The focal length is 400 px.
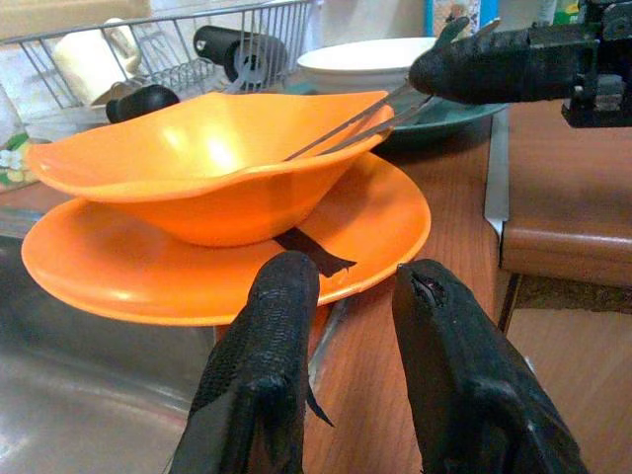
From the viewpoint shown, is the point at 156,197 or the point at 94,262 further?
the point at 94,262

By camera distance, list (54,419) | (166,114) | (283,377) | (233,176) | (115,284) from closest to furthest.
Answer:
(283,377) → (233,176) → (115,284) → (166,114) → (54,419)

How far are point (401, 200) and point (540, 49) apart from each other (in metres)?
0.102

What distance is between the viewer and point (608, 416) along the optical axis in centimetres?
32.3

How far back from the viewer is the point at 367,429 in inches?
5.45

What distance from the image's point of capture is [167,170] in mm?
265

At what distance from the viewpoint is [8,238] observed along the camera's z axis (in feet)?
0.961

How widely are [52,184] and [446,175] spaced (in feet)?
0.801

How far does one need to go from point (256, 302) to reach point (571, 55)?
0.554ft

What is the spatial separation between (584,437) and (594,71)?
0.326 m

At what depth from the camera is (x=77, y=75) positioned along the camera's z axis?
465mm

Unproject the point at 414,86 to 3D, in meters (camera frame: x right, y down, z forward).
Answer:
(0.047, -0.075, 0.197)

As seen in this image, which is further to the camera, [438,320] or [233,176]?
[233,176]

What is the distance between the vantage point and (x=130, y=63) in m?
0.479

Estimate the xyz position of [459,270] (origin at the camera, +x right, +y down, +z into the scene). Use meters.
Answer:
(0.072, 0.017, 0.205)

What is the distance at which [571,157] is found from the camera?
30.6 cm

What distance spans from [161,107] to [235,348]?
38.2 centimetres

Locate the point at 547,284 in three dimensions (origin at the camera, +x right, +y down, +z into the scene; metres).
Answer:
(0.153, 0.032, 0.266)

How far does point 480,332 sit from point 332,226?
0.544ft

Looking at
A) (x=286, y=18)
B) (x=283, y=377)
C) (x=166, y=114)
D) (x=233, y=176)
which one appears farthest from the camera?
(x=286, y=18)

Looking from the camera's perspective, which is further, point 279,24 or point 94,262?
point 279,24

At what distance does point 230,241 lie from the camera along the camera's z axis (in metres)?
0.208

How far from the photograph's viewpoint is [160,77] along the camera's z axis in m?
0.525
